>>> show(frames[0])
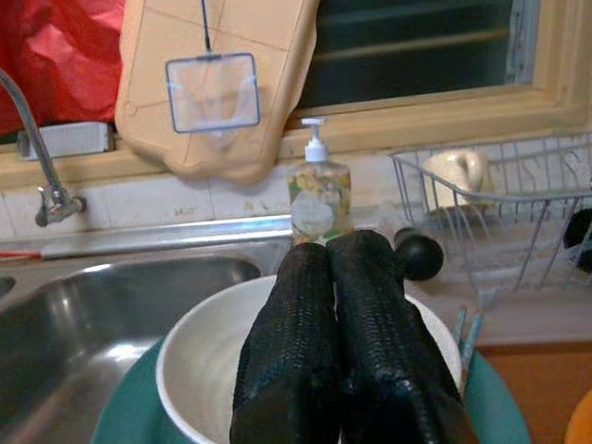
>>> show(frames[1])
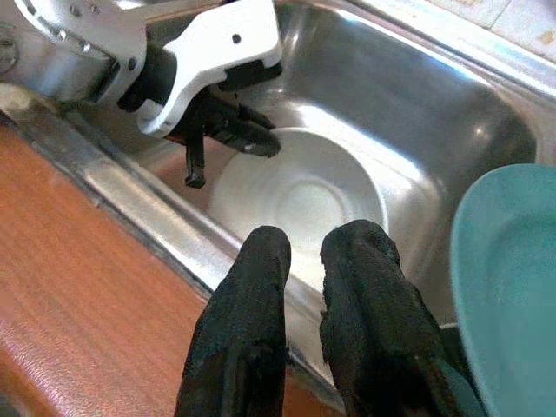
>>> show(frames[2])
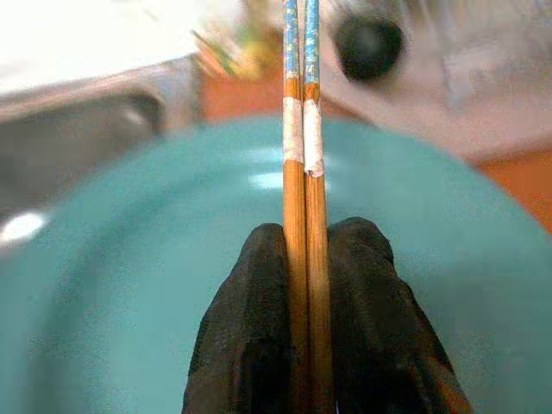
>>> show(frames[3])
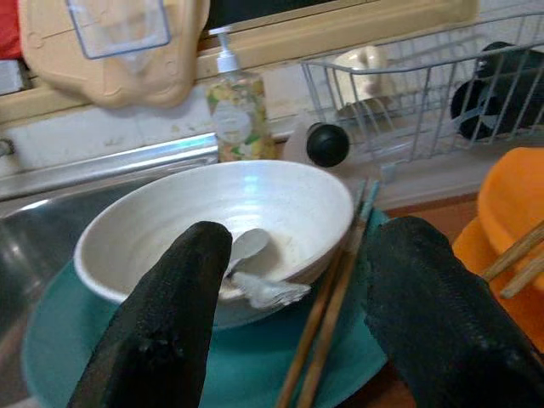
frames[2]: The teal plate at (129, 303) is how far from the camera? The depth is 159 millimeters.
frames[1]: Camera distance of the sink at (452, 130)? Estimated at 422 millimeters.
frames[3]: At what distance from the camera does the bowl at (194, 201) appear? Roughly 276 millimeters from the viewpoint.
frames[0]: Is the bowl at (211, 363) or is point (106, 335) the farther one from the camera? Point (106, 335) is the more distant one.
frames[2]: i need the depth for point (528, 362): About 111 millimeters.
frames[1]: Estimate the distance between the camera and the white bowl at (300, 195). I'd estimate 328 millimeters.
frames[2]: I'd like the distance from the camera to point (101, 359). About 143 millimeters from the camera.
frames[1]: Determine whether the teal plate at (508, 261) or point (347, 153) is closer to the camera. I'd say the teal plate at (508, 261).
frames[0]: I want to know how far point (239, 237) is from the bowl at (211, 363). Estimated: 350 millimeters.
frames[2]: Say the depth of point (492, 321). It's about 125 millimeters away.
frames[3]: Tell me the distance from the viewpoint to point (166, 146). That's 584 millimeters.
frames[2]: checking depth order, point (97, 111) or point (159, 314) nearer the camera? Going with point (159, 314).
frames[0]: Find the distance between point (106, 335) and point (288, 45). 515 millimeters
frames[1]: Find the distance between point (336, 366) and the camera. Its depth is about 67 millimeters.
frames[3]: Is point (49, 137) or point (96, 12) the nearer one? Point (96, 12).
